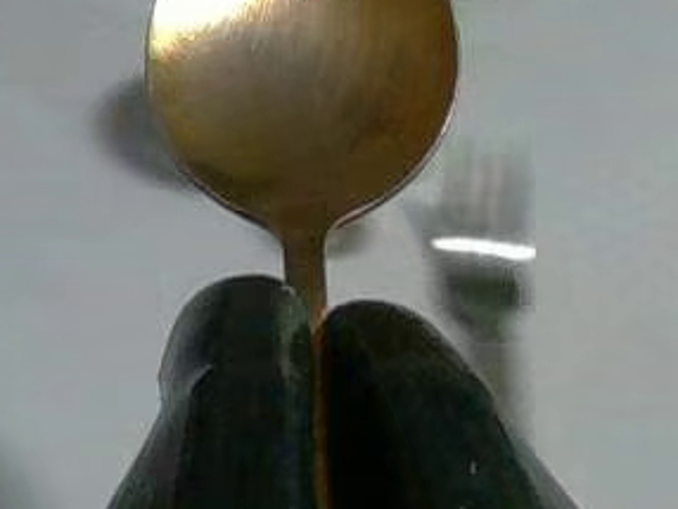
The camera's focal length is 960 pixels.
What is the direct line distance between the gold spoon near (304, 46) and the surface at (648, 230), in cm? 21.1
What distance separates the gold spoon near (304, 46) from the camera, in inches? 5.1
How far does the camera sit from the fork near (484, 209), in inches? 12.2
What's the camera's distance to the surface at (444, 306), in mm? 273
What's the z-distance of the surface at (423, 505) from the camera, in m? 0.066
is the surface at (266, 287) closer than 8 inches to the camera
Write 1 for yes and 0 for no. 1
